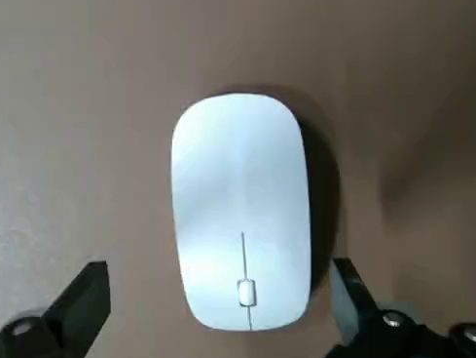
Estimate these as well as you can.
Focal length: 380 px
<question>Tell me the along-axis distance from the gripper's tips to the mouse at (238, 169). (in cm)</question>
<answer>0.8 cm.</answer>
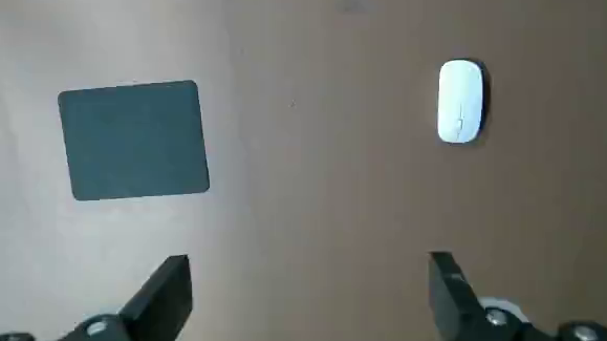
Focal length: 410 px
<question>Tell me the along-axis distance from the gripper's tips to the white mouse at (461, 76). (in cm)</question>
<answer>39.4 cm.</answer>
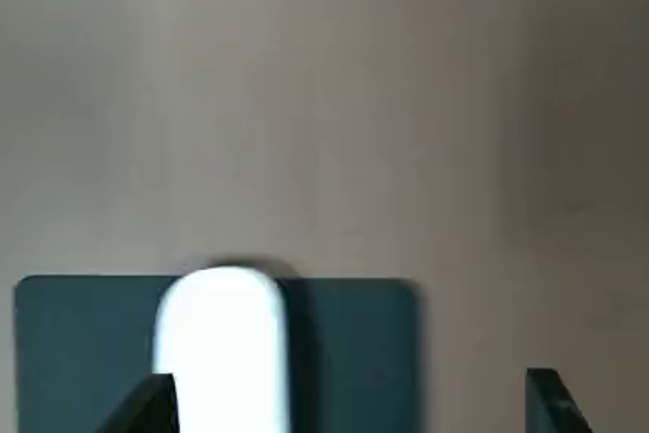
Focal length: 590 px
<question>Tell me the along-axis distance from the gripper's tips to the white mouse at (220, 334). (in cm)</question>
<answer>10.9 cm.</answer>
